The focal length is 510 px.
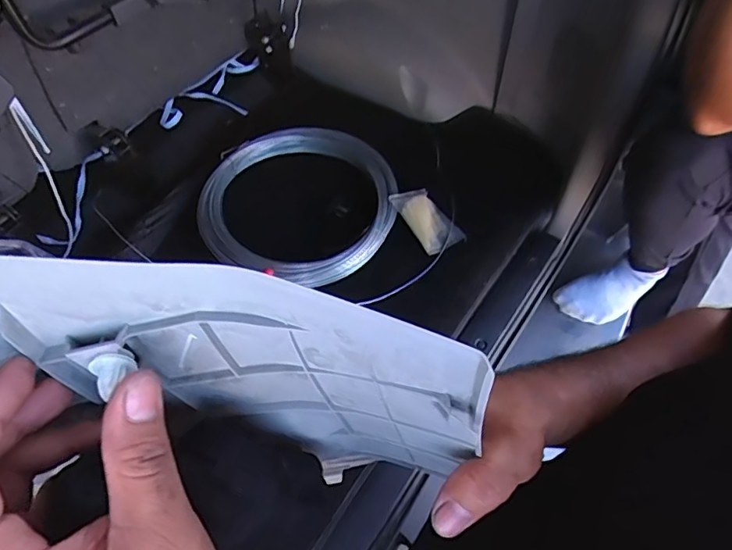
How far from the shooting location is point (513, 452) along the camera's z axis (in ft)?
0.786

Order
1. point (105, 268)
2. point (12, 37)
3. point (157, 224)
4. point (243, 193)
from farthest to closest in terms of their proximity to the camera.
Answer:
point (243, 193)
point (157, 224)
point (12, 37)
point (105, 268)

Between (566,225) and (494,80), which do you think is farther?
(494,80)

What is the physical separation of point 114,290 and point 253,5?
1257 millimetres

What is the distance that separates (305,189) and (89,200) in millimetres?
498

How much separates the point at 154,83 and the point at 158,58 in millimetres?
91

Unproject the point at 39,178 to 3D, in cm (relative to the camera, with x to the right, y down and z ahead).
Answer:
(-67.2, -19.8, 105.5)

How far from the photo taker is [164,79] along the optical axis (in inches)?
47.66

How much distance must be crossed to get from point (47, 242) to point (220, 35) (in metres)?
0.620

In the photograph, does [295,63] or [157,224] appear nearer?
[157,224]

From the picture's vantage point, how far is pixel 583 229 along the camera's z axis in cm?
111.7

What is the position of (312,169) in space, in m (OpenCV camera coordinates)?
(-0.120, -0.235, 1.148)

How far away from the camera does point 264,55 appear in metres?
1.340

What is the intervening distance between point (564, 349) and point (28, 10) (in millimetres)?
1137

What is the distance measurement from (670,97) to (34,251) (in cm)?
127.2

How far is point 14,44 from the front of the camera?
84.3 cm

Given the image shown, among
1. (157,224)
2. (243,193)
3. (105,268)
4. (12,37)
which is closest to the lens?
(105,268)

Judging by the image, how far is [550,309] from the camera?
1.069 m

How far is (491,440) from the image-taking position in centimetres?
24.6

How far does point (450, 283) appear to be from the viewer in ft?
3.227

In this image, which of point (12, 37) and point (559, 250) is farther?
point (559, 250)

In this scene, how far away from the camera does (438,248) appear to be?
1020mm

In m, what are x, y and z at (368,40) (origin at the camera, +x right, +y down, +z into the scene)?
(0.007, -0.627, 1.371)
